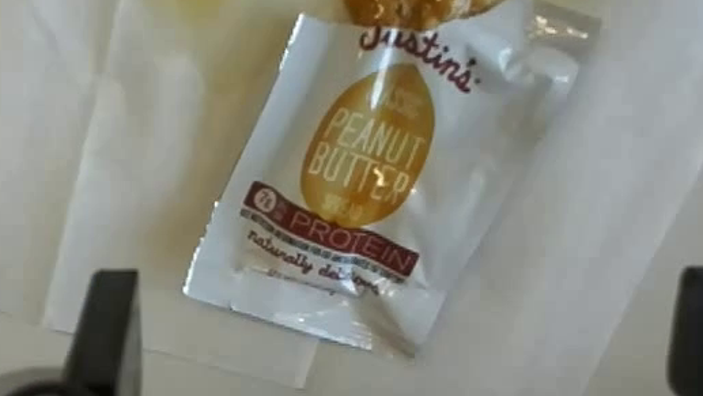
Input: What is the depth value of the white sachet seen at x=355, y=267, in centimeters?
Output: Roughly 29.0 centimeters.
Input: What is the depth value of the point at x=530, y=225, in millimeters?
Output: Roughly 295 millimeters.
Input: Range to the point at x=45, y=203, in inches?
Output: Roughly 11.4 inches.
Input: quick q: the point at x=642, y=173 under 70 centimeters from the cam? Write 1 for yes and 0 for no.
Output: 1
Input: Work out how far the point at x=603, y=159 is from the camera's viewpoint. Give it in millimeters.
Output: Roughly 287 millimeters.
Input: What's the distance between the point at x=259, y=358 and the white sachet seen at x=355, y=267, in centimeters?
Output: Roughly 5.0 centimeters.
